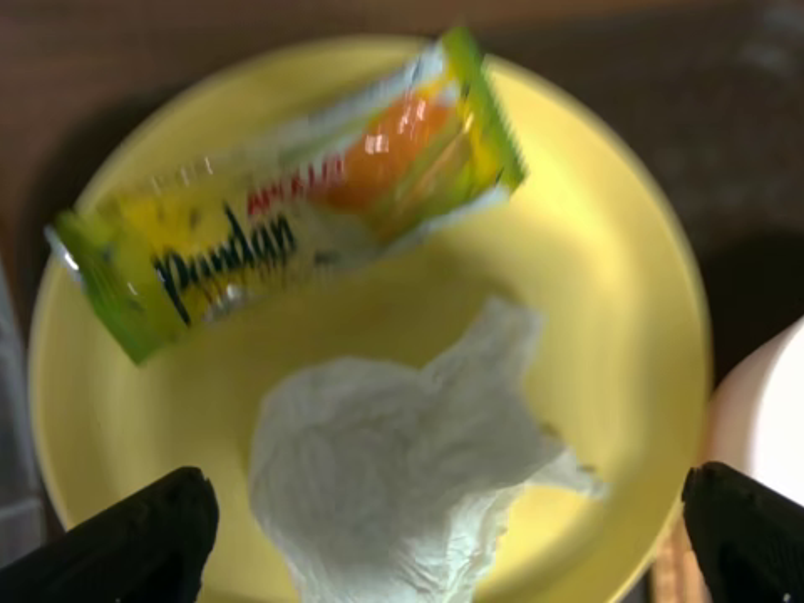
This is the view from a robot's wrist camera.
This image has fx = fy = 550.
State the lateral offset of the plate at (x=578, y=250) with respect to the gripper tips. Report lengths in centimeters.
4.5 centimeters right
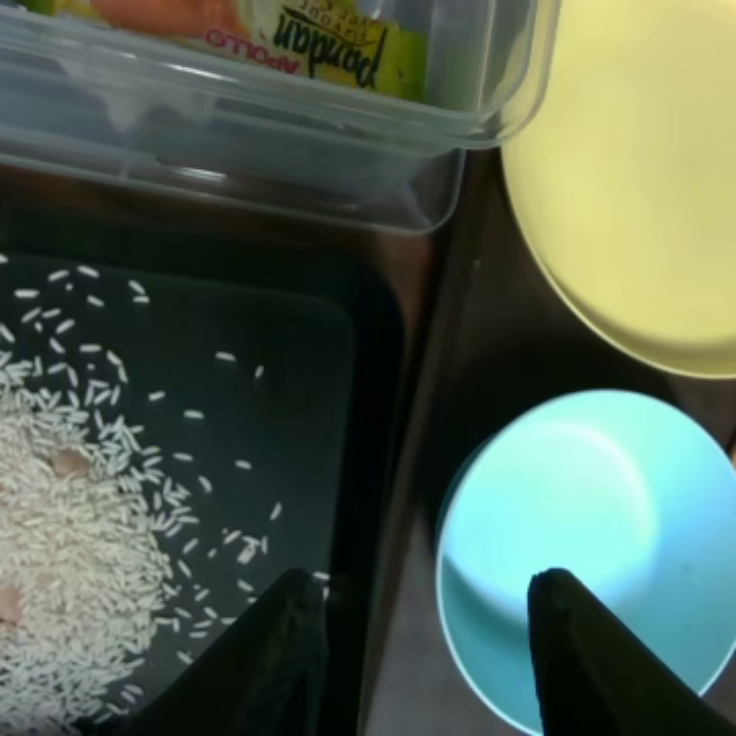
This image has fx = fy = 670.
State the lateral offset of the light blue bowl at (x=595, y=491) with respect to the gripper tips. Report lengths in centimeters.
7.2 centimeters right
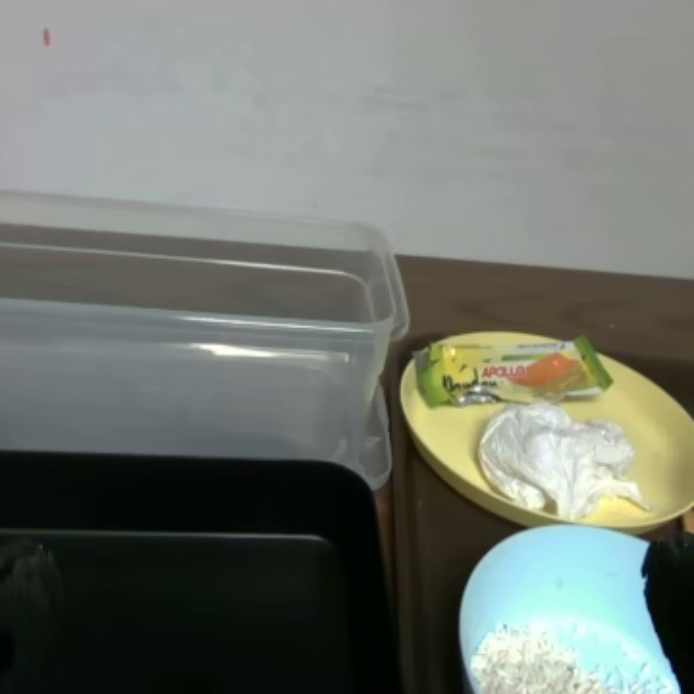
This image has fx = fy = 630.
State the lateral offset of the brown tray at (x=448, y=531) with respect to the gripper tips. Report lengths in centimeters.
5.2 centimeters right
